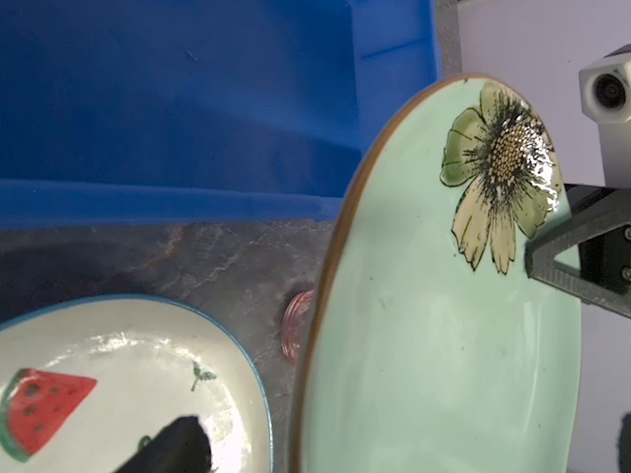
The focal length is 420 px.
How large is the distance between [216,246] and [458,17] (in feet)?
2.390

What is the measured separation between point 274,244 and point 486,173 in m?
0.218

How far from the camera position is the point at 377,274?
11.5 cm

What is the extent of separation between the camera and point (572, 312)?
0.707ft

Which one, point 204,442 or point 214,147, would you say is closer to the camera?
point 204,442

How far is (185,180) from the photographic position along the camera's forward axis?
290 mm

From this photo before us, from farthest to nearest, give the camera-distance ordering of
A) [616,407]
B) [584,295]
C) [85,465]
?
[616,407] > [85,465] > [584,295]

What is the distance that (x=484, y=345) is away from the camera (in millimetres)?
170

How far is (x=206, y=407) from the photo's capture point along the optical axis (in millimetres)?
274

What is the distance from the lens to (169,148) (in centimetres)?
28.3

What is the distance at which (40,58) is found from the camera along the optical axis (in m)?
0.235

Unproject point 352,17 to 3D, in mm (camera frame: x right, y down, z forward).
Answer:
(42, -225, 451)

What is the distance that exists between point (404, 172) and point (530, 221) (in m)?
0.107

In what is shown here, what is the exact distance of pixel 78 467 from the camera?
0.741 ft

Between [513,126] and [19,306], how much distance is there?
0.238 metres

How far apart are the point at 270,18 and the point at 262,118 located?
0.272 feet

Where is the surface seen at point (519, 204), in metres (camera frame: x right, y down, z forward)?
(0.096, -0.014, 0.185)

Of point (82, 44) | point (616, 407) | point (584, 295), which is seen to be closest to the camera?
point (584, 295)

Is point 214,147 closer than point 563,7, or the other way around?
point 214,147

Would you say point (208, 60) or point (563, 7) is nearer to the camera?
point (208, 60)

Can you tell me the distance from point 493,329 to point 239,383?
16.9cm

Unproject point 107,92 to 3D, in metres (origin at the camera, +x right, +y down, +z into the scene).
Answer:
(-0.110, -0.076, 0.257)

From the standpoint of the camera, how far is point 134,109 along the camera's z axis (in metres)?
0.268
